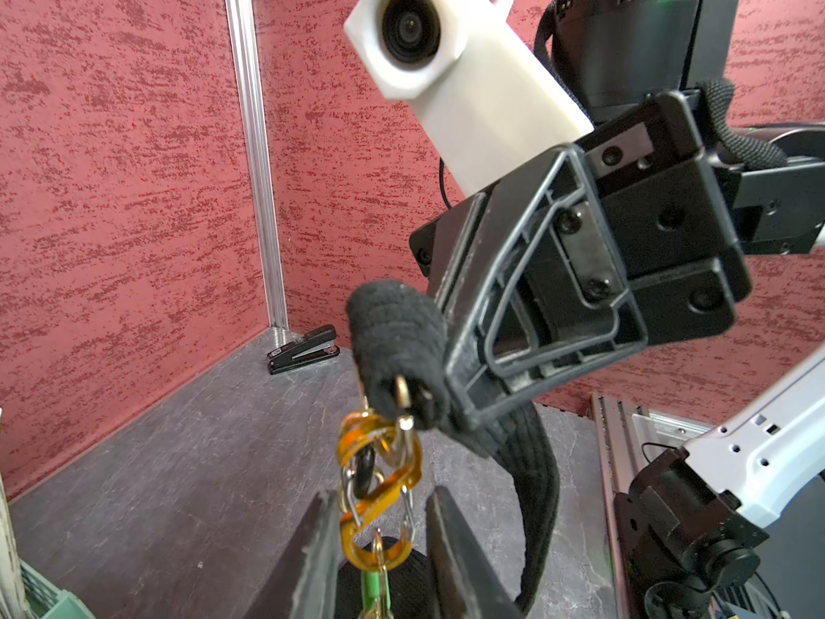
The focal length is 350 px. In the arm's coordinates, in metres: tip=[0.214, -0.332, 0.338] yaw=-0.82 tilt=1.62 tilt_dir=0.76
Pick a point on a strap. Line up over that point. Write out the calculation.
Strap: at (394, 343)
Where the gripper would land: (381, 588)
Error right in the picture ~ 0.002 m
Error up in the picture ~ -0.014 m, after correcting for the viewing angle (in raw pixels, the point is above the landing spot)
Picture right, in the arm's axes = (cos(yaw), sin(yaw)) = (cos(-0.82), sin(-0.82)) = (0.682, -0.731)
Picture up, in the arm's axes = (-sin(yaw), cos(yaw)) = (0.731, 0.682)
Move = error right * picture right + error up * picture up = 0.002 * (0.682, -0.731) + (-0.014) * (0.731, 0.682) = (-0.009, -0.011) m
Target = tip + move = (0.214, -0.332) + (-0.009, -0.011) = (0.205, -0.343) m
Length of the move = sqrt((-0.009)**2 + (-0.011)**2) = 0.014 m
Lined up already (within 0.02 m)? 0.014 < 0.02, so yes
